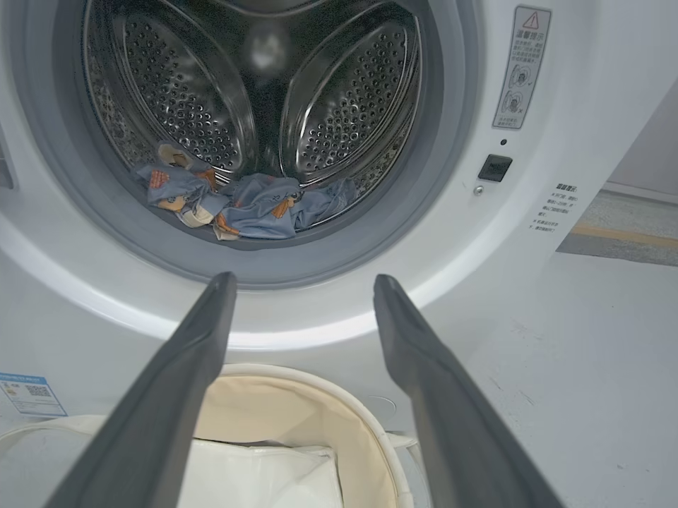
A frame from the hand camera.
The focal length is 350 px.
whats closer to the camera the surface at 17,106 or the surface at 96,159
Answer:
surface at 17,106
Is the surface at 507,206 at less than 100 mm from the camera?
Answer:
Nope.
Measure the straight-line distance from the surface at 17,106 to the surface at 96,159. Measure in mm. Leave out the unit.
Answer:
66
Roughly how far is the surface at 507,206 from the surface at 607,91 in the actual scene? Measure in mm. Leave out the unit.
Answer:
110
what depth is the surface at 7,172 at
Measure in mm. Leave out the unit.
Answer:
244
